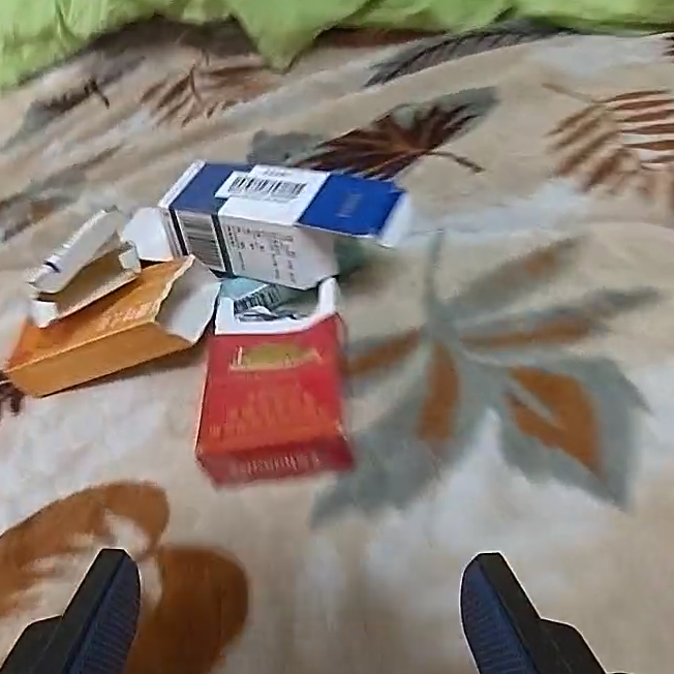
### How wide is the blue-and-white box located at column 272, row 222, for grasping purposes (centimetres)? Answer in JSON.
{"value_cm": 5.1}

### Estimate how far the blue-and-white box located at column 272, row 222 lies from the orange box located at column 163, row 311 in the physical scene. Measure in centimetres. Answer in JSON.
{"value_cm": 5.8}

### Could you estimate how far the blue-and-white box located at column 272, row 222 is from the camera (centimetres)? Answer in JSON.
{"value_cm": 25.4}

